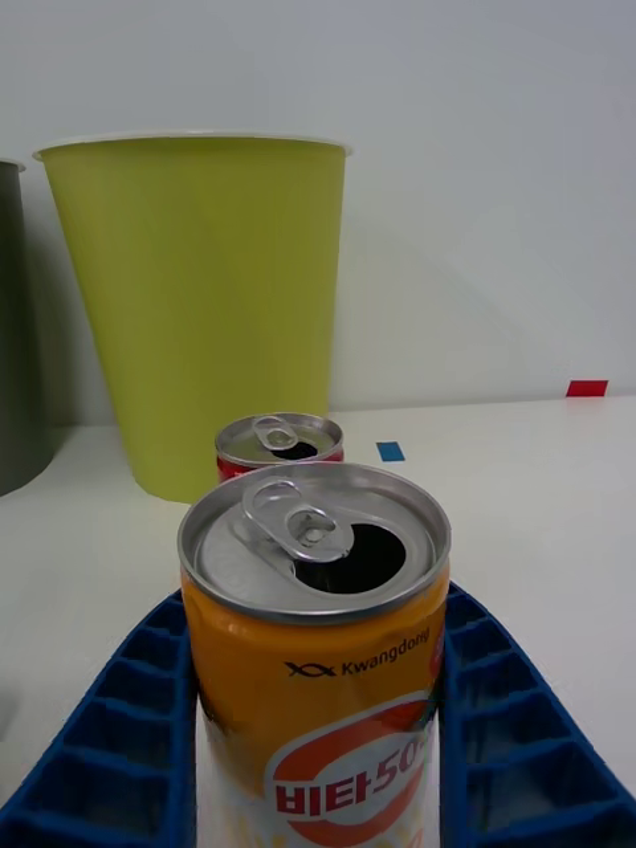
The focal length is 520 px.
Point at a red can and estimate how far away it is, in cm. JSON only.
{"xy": [244, 445], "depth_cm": 20.8}
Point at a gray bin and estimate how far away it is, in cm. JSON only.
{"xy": [25, 445], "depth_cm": 39.6}
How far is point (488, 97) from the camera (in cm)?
43.6
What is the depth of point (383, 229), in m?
0.471
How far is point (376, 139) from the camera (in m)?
0.440
